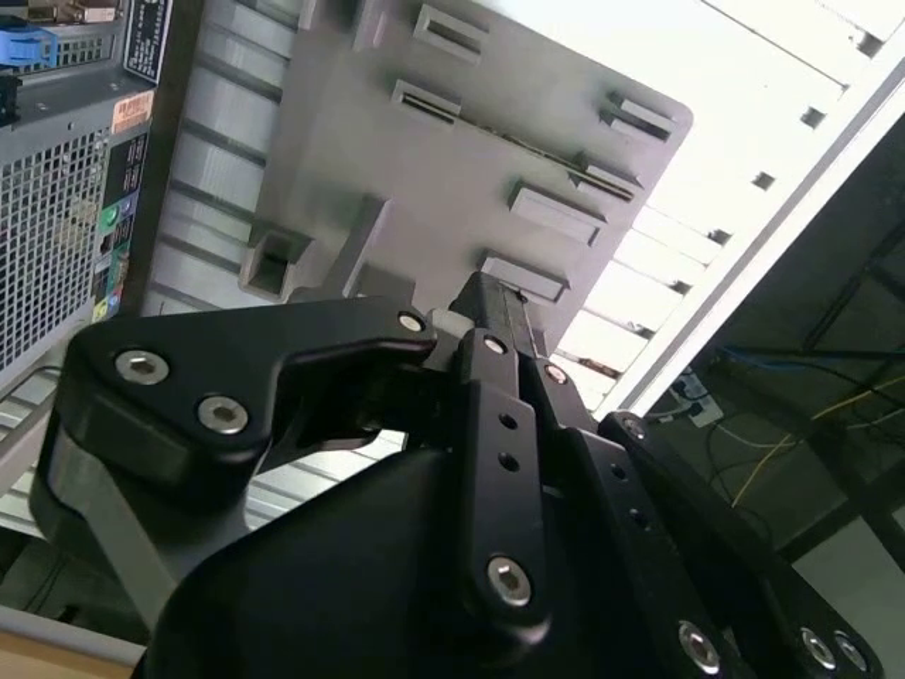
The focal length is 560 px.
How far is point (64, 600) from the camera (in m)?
1.70
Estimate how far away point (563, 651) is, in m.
0.07
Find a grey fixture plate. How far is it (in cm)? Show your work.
Location: (347, 144)
Edge pixels: (285, 82), (617, 244)
Size in pixels = √((617 − 285)² + (244 − 82)²) = 369 px
Real size ≈ 21.5 cm
Distance from the camera = focal length × real size ÷ size in pixels = 560 × 21.5 ÷ 369 = 32.6 cm
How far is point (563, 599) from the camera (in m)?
0.07
